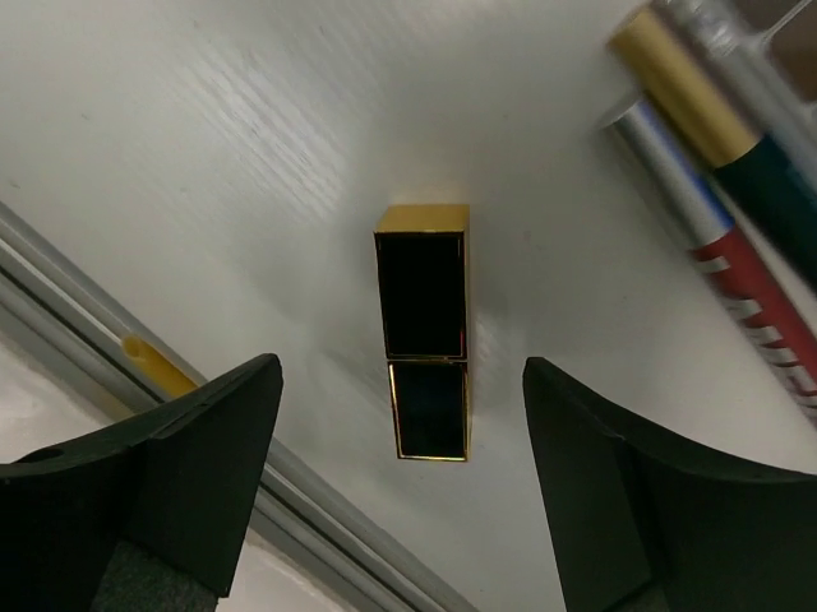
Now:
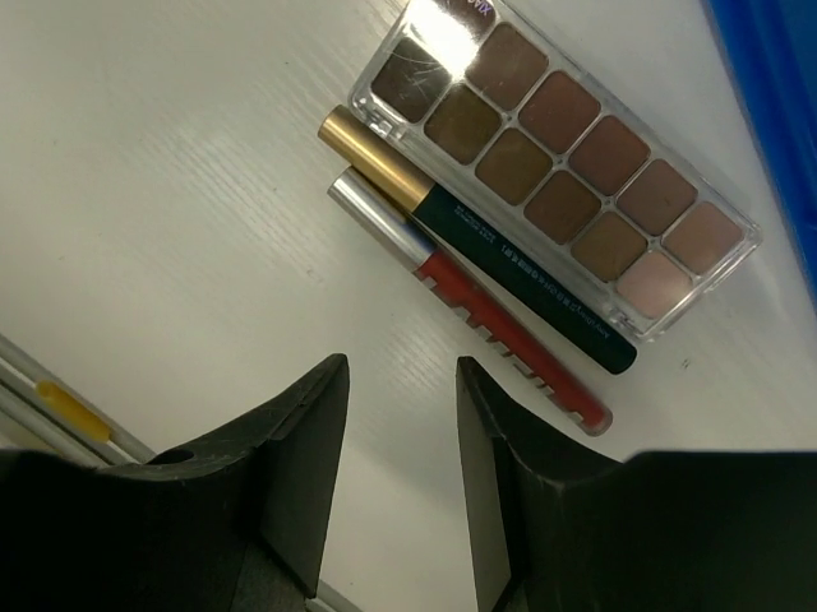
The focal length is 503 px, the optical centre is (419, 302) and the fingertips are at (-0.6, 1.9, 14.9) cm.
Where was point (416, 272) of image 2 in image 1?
[695, 250]
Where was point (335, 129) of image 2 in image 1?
[640, 35]
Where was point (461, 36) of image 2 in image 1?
out of view
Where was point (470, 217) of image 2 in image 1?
[800, 185]
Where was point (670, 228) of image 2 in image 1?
out of view
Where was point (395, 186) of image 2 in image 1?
[707, 130]
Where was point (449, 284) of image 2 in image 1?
[742, 271]
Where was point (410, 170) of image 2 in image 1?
[732, 106]
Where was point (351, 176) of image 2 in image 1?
[645, 107]
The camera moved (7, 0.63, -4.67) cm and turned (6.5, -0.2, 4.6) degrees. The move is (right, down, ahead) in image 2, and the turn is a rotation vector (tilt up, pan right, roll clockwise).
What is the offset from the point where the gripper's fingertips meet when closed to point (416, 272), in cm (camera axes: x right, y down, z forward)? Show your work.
Same point in image 1: (695, 250)
Lens distortion: small
With the camera's turn undone = (695, 250) rotated by (-6.5, 0.2, -4.6) degrees = (692, 285)
Disparity in x = 692 − 416 = 276 px
Pixels from centre = 692 − 419 = 273 px
Depth = (focal length × move right − pixels from centre × move ahead) ÷ disparity = (503 × 7 − 273 × (-4.67)) ÷ 276 = (3521 − (-1274.91)) ÷ 276 = 4795.91 ÷ 276 = 17.4 cm
Right of the camera = (x − centre x) × depth ÷ focal length = (416 − 419) × 17.4 ÷ 503 = -0.1 cm
Down from the camera = (y − centre y) × depth ÷ focal length = (272 − 302) × 17.4 ÷ 503 = -1.0 cm
From the fingertips = (right, down, depth) − fingertips = (-0.1, -1.0, 17.4) − (-0.6, 1.9, 14.9) = (0.5, -2.9, 2.5) cm
Between the fingers? no
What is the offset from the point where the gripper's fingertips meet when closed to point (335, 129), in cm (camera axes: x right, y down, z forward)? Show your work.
Same point in image 1: (640, 35)
Lens distortion: small
With the camera's turn undone = (640, 35) rotated by (-6.5, 0.2, -4.6) degrees = (612, 88)
Disparity in x = 612 − 335 = 277 px
Pixels from centre = 612 − 419 = 193 px
Depth = (focal length × move right − pixels from centre × move ahead) ÷ disparity = (503 × 7 − 193 × (-4.67)) ÷ 277 = (3521 − (-901.31)) ÷ 277 = 4422.31 ÷ 277 = 16.0 cm
Right of the camera = (x − centre x) × depth ÷ focal length = (335 − 419) × 16.0 ÷ 503 = -2.7 cm
Down from the camera = (y − centre y) × depth ÷ focal length = (129 − 302) × 16.0 ÷ 503 = -5.5 cm
From the fingertips = (right, down, depth) − fingertips = (-2.7, -5.5, 16.0) − (-0.6, 1.9, 14.9) = (-2.1, -7.4, 1.1) cm
Between the fingers? no
